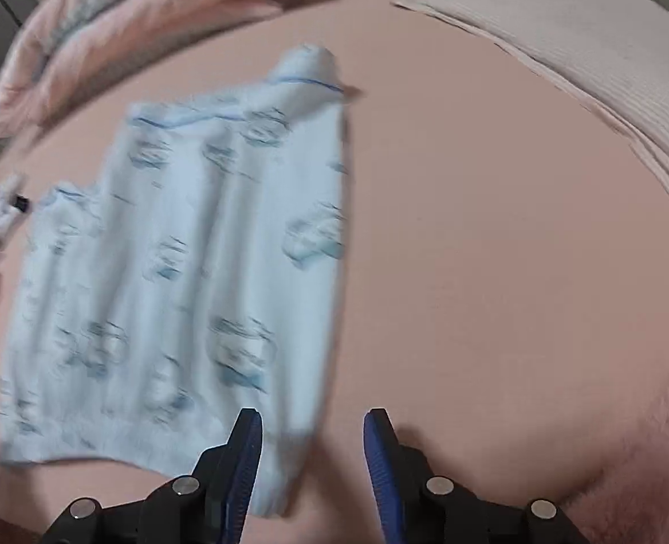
(1) Is the point at <138, 42> nearer to the camera than the point at <507, 401>, or the other way round?
Solution: The point at <507, 401> is closest.
(2) depth from camera for the point at <538, 294>
(Unit: cm)
Solution: Maybe 16.5 centimetres.
(3) how far past the point at <389, 181> is the point at <130, 72>, depth-wise
(Unit: cm)
Solution: I'd say 43.4 centimetres.
(4) Does the point at <110, 121> appear closer to the camera than the point at <241, 442> in this picture? (Y/N)
Solution: N.
(5) Calculate the distance from the point at <241, 442> to the point at <538, 294>. (Unit: cm)
Solution: About 15.9 centimetres.
(6) What is the true 3D distance from the point at <138, 42> to the point at <110, 121>, in cm?
Solution: approx 28.0 centimetres
(7) What distance separates the point at <507, 401> from the point at <389, 181>, in cm?
Solution: The distance is about 15.4 centimetres.
